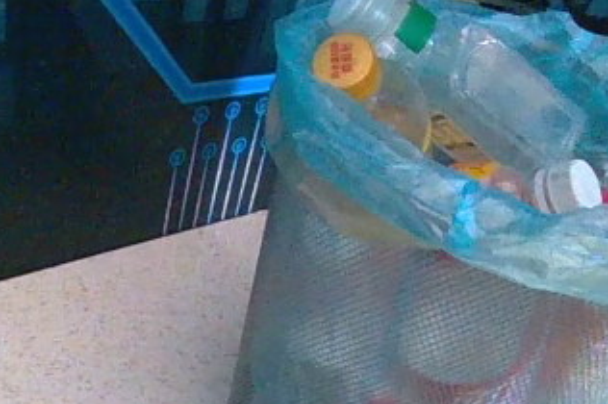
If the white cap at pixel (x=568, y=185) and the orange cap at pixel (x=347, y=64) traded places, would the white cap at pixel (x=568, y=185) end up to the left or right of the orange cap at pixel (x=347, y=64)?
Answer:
Left
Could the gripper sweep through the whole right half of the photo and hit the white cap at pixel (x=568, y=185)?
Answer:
Yes
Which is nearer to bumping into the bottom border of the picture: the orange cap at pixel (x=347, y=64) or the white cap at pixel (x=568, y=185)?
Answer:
The white cap
